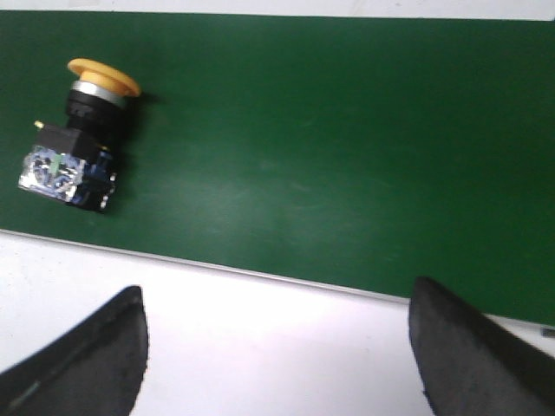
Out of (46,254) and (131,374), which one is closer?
(131,374)

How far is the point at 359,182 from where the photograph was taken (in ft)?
0.726

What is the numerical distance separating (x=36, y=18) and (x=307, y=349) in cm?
28.5

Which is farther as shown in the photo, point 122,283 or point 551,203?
point 122,283

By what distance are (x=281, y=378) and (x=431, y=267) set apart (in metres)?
0.126

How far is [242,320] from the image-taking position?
28.5cm

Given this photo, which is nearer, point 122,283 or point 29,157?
point 29,157

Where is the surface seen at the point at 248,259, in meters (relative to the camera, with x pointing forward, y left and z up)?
(0.222, 0.014, -0.032)

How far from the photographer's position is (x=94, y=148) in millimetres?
235

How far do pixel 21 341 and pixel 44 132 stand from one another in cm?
17.0

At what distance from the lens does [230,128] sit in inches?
9.60

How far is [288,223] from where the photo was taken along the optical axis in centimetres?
22.3

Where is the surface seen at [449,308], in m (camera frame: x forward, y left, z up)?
(0.095, -0.038, -0.024)

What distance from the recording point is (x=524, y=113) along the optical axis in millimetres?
214

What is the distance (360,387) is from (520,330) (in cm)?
10.0

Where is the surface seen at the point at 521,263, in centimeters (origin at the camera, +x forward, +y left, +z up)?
(19.7, -11.3, -3.0)

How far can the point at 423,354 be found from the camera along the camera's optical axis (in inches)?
4.07

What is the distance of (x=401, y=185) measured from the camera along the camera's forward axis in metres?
0.217

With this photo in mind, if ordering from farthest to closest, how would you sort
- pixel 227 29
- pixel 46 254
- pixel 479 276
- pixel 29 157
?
pixel 46 254 → pixel 227 29 → pixel 29 157 → pixel 479 276

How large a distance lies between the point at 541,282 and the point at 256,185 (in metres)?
0.143

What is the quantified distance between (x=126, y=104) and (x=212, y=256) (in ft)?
0.352

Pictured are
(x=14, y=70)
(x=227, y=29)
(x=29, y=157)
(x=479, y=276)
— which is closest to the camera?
(x=479, y=276)

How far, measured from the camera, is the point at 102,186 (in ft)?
0.794
